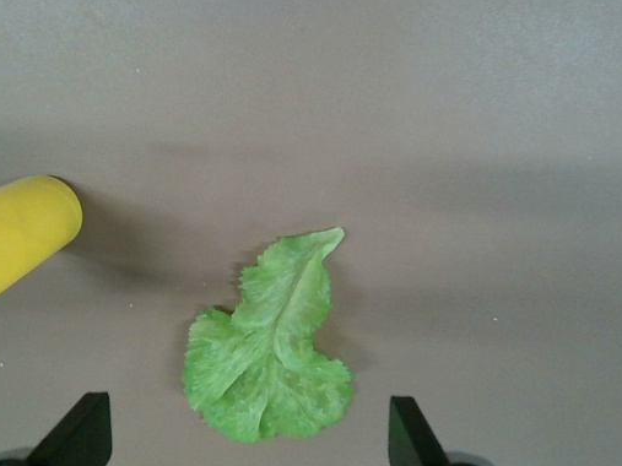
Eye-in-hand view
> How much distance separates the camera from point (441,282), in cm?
31.7 cm.
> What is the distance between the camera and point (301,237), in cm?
30.0 cm.
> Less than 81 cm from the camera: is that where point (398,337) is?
Yes.
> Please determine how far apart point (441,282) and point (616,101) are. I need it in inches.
5.8 in.
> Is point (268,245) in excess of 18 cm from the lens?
Yes.
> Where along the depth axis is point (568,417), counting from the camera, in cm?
35.6 cm.
